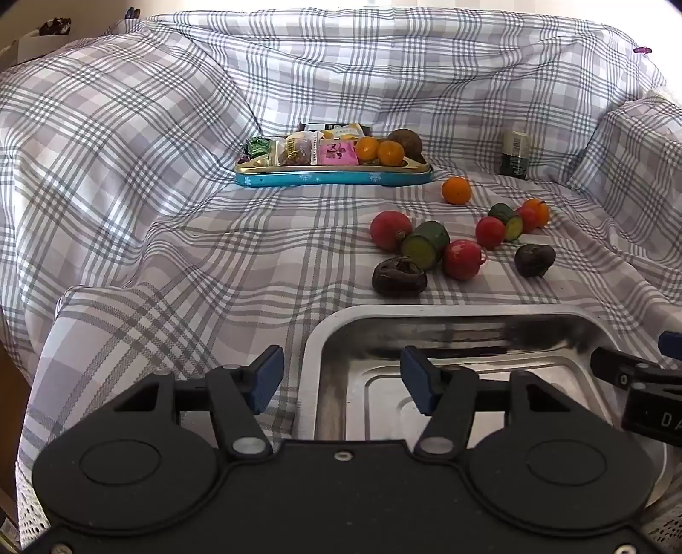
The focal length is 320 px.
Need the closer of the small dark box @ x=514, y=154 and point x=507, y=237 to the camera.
Point x=507, y=237.
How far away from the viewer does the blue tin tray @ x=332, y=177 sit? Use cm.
43.4 centimetres.
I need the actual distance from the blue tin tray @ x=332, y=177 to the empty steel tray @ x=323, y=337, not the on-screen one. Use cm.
29.0 centimetres.
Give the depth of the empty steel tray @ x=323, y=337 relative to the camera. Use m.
0.209 metres.
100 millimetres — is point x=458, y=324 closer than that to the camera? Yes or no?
No.
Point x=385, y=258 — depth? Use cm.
30.0 centimetres.
